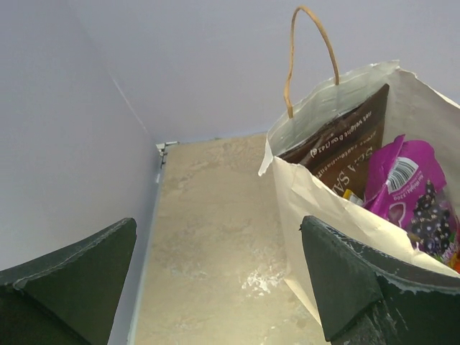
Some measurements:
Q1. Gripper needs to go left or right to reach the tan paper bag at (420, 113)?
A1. Right

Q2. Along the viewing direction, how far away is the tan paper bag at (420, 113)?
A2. 320mm

